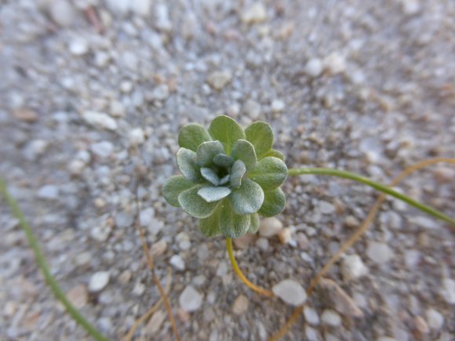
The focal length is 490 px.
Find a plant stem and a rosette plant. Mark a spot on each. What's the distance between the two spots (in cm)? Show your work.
Plant stem: at (242, 275), depth ≈ 10.0 cm
Rosette plant: at (227, 175), depth ≈ 8.7 cm
Difference in the image plane ≈ 2.1 cm
Depth difference = 10.0 - 8.7 = 1.3 cm
Distance = √(difference in the image plane² + depth difference²) = √(2.1² + 1.3²) = 2.5 cm
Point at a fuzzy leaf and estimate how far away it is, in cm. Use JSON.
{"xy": [269, 172], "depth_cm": 8.6}
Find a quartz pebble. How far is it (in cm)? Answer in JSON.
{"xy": [290, 292], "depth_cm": 10.1}
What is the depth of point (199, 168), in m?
0.087
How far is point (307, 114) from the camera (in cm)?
11.7
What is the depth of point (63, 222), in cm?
10.7
